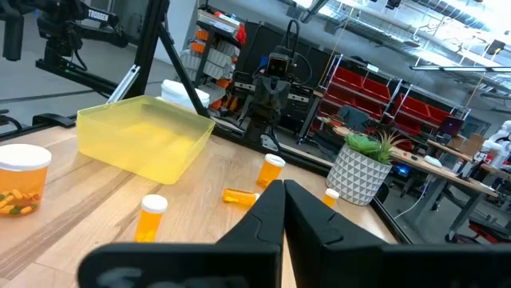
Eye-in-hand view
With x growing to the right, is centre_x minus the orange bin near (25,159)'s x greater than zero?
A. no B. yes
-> B.
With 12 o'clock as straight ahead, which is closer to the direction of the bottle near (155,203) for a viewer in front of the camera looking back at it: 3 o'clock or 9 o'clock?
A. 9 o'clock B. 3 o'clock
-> B.
